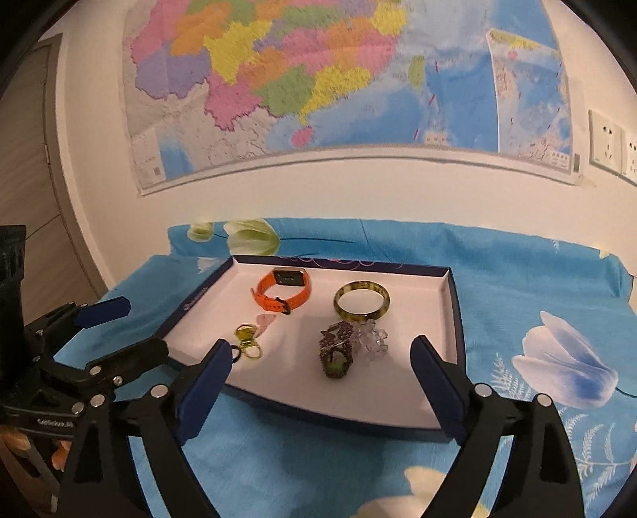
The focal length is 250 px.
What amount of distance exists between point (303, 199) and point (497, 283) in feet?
1.022

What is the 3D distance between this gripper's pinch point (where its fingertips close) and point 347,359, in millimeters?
73

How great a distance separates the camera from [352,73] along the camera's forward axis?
9.33 inches

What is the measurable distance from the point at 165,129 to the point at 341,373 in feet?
1.842

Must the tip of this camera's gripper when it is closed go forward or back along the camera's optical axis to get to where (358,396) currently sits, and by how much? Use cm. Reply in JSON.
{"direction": "forward", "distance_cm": 4.7}

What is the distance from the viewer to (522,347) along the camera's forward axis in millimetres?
171

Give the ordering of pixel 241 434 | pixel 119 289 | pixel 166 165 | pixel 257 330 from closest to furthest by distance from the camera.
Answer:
pixel 241 434, pixel 257 330, pixel 119 289, pixel 166 165

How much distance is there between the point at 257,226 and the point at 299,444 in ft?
1.151

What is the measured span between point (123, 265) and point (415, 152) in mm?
1127

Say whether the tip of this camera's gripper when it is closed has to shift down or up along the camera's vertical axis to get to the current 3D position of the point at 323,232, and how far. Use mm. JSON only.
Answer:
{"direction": "up", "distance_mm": 103}

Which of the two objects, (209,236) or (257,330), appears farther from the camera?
(209,236)

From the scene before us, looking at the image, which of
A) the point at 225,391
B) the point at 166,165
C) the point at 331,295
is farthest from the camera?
the point at 166,165

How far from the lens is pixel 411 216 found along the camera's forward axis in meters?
0.327

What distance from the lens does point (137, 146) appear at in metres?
0.427

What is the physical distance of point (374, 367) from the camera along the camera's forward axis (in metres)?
0.197

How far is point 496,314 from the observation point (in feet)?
0.702

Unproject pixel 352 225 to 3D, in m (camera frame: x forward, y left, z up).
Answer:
(0.353, -0.048, 0.074)

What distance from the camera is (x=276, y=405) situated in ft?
0.505

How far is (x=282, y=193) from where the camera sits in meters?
0.382

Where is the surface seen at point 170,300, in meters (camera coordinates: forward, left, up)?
(0.320, 0.227, -0.038)

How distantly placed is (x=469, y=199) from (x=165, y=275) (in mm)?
519

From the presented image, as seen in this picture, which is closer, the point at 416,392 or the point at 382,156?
the point at 416,392

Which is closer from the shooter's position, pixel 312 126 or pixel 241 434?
pixel 241 434

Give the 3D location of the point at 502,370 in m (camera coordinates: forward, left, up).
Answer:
(0.161, -0.163, -0.084)

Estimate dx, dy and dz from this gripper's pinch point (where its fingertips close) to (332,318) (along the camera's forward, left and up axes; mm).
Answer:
(125, -12, -8)

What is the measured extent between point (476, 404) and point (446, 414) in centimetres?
1.2

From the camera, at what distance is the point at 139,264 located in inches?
28.42
